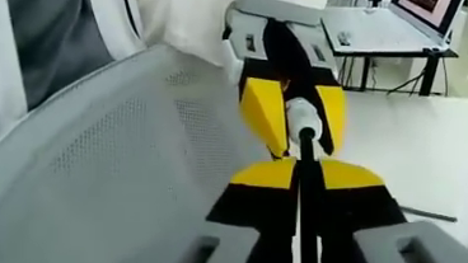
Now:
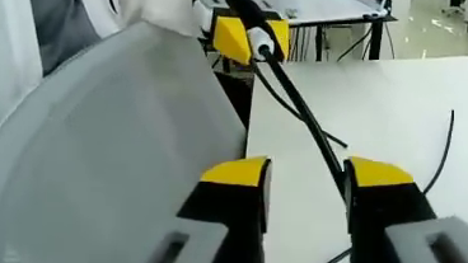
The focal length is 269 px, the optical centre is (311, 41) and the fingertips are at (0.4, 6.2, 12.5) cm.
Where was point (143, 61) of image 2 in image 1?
[159, 92]
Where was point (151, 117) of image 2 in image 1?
[164, 158]
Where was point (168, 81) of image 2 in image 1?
[191, 115]
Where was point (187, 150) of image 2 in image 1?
[206, 188]
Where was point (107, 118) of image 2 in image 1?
[106, 160]
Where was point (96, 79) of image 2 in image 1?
[93, 116]
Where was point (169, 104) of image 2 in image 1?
[188, 143]
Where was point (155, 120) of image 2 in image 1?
[169, 161]
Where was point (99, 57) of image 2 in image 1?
[100, 90]
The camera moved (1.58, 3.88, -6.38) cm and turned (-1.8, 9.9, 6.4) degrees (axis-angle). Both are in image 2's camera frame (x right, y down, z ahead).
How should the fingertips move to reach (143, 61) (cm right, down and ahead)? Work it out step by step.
Same point in image 1: (159, 92)
Lens distortion: too large to triangulate
Estimated depth ~ 27.5 cm
Right of the camera ~ -20.0 cm
Down from the camera ~ 2.4 cm
From the fingertips = (right, down, depth) - fingertips = (-20.0, 2.4, 27.5) - (0.4, 6.2, 12.5) = (-20.4, -3.8, 15.0) cm
Between the fingers? no
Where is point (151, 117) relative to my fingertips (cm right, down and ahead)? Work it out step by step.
Same point in image 1: (164, 158)
Lens distortion: too large to triangulate
Estimated depth ~ 26.2 cm
Right of the camera ~ -18.3 cm
Down from the camera ~ 8.7 cm
From the fingertips = (right, down, depth) - fingertips = (-18.3, 8.7, 26.2) - (0.4, 6.2, 12.5) = (-18.7, 2.5, 13.7) cm
Between the fingers? no
